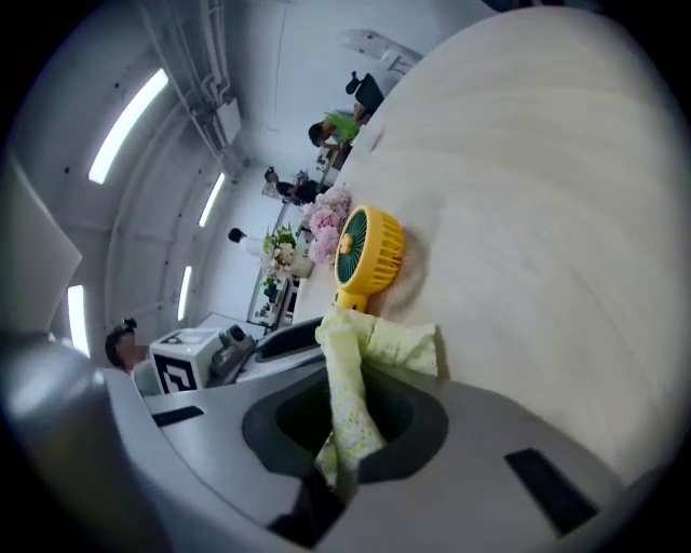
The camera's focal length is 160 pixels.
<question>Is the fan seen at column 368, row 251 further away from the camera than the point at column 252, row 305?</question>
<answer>No.</answer>
